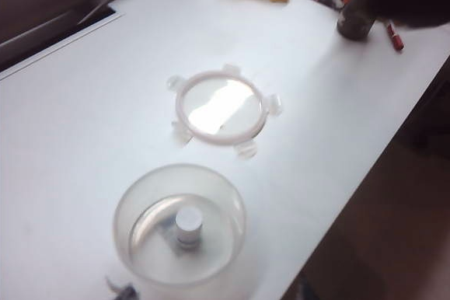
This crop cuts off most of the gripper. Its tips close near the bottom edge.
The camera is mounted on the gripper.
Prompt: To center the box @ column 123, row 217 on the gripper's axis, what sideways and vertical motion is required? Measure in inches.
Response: left by 6.6 inches; down by 8.9 inches

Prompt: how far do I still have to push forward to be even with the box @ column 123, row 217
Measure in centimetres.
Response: 31.3 centimetres

